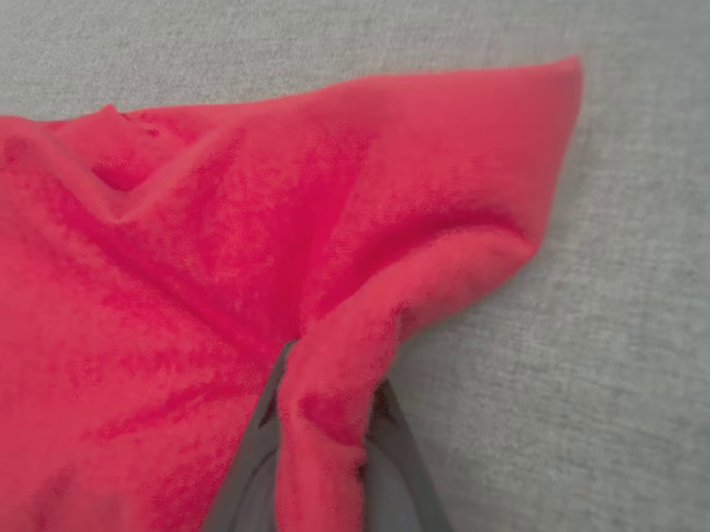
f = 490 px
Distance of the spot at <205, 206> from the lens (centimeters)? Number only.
10.2
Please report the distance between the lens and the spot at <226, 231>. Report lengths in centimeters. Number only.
10.1
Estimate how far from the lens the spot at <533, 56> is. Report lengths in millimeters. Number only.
110
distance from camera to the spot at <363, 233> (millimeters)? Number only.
93
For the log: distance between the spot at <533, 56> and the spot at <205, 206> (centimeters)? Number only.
7.6
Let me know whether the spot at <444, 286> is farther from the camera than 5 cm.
yes
